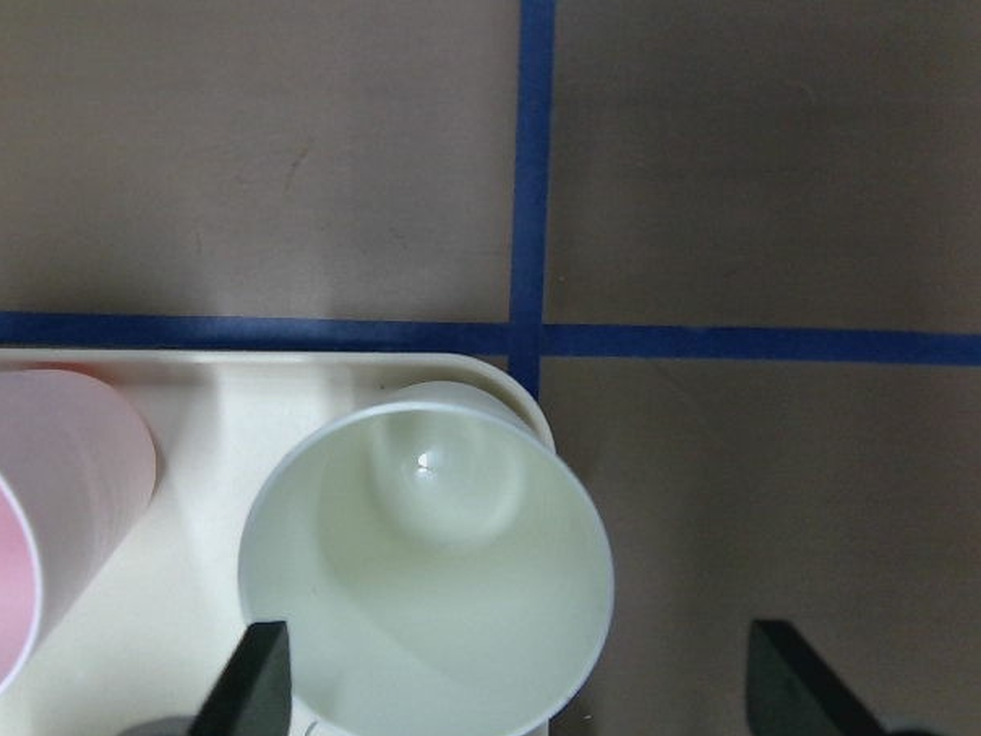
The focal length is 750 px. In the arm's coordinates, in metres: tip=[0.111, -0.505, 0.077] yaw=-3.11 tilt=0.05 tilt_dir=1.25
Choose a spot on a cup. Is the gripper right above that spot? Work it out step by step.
Cup: pixel (47, 451)
Spot straight below the gripper: (513, 530)
Gap right in the image ≈ -0.110 m
Gap up in the image ≈ 0.036 m
Image right, in the arm's axes = (cos(yaw), sin(yaw)) = (cos(-3.11), sin(-3.11)) = (-1.000, -0.032)
Image up, in the arm's axes = (-sin(yaw), cos(yaw)) = (0.032, -1.000)
Move = gap right × image right + gap up × image up = -0.110 × (-1.000, -0.032) + 0.036 × (0.032, -1.000) = (0.111, -0.032) m
Target = tip + move = (0.111, -0.505) + (0.111, -0.032) = (0.222, -0.537) m
Length of the move = √(0.111² + (-0.032)²) = 0.116 m
Lined up (within 0.02 m)? 0.116 ≥ 0.02, so no
